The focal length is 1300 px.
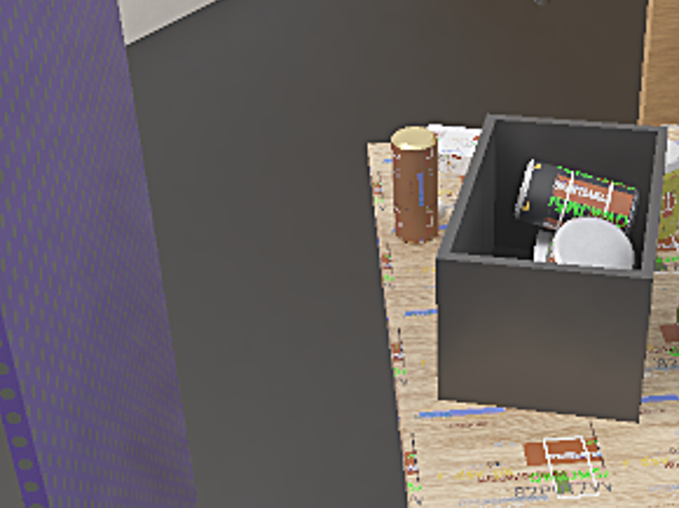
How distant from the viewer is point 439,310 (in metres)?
1.236

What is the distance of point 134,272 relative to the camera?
1635 mm

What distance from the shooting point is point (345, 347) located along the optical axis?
287.1 centimetres

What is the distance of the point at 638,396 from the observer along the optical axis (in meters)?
1.232

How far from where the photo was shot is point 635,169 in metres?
1.424

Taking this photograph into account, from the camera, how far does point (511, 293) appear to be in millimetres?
1205

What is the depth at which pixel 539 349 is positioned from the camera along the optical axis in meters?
1.231
